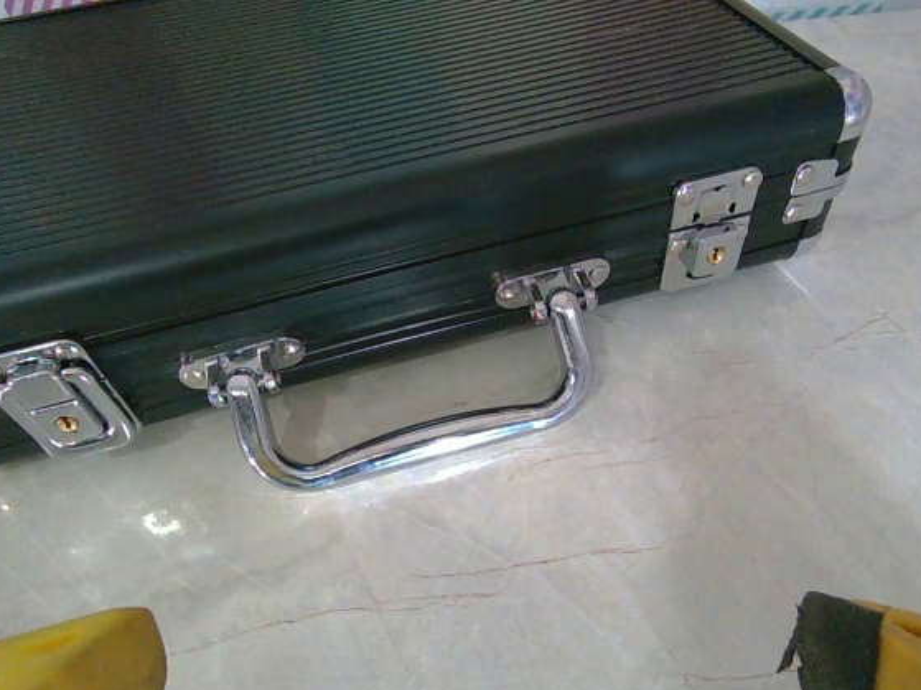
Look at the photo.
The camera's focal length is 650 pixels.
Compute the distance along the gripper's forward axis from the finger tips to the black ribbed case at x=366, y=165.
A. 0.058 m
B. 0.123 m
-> B
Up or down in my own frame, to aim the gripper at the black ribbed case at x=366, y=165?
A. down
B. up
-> B
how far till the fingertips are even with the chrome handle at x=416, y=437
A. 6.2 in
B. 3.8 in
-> B
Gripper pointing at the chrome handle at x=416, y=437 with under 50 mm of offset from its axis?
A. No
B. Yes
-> B
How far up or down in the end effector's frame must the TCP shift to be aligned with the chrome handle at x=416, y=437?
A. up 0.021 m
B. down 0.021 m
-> B
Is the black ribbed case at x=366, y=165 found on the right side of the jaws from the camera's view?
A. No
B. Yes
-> A
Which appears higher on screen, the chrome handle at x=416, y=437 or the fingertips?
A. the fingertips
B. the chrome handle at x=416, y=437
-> B
